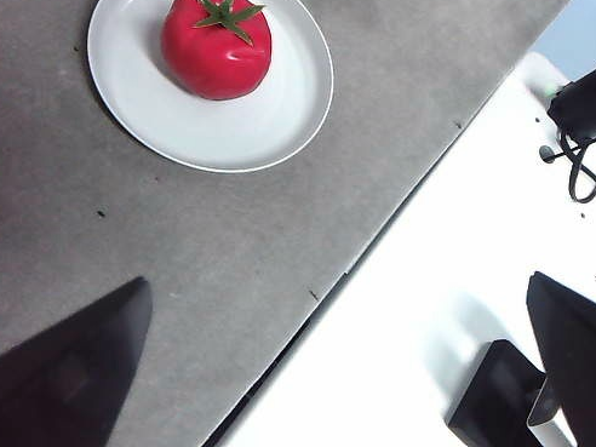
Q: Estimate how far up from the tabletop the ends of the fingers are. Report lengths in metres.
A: Around 0.277 metres.
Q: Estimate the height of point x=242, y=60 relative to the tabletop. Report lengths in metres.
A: Around 0.055 metres.
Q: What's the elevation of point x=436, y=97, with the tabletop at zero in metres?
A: Around 0.000 metres.
